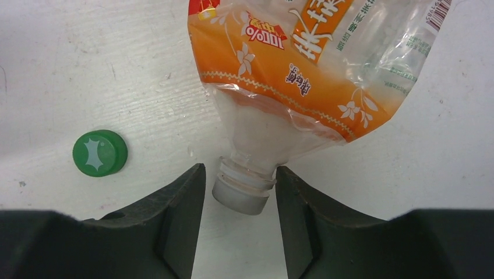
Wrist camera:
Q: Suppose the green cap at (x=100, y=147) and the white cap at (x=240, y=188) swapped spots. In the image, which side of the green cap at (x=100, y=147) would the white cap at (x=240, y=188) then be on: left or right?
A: Left.
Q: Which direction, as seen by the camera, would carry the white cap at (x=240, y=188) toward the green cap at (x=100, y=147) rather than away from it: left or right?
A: Left.
